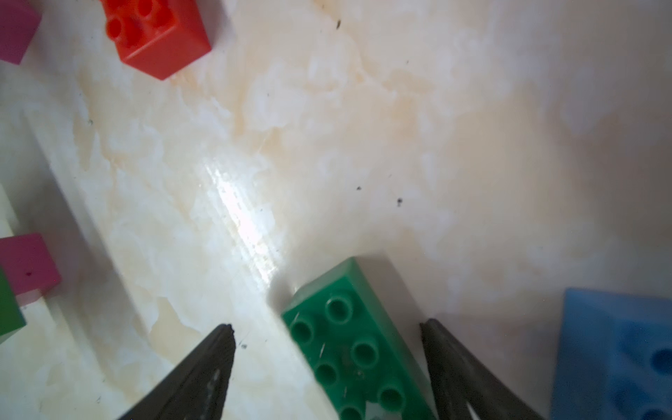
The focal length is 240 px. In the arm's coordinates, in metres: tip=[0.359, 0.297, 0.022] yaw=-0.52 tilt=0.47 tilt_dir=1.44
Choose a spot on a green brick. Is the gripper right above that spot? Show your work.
Green brick: pixel (349, 349)
Where the gripper would land: (330, 339)
Error right in the image ≈ 0.008 m
Error up in the image ≈ 0.001 m
Image right, in the arm's axes = (cos(yaw), sin(yaw)) = (cos(-0.52), sin(-0.52)) = (0.868, -0.497)
Image up, in the arm's axes = (-sin(yaw), cos(yaw)) = (0.497, 0.868)
Move = error right * image right + error up * image up = 0.008 * (0.868, -0.497) + 0.001 * (0.497, 0.868) = (0.007, -0.003) m
Goal = tip + move = (0.359, 0.297) + (0.007, -0.003) = (0.366, 0.294) m
Length of the move = sqrt(0.007^2 + (-0.003)^2) = 0.008 m
Lined up (within 0.02 m)? 0.008 < 0.02, so yes
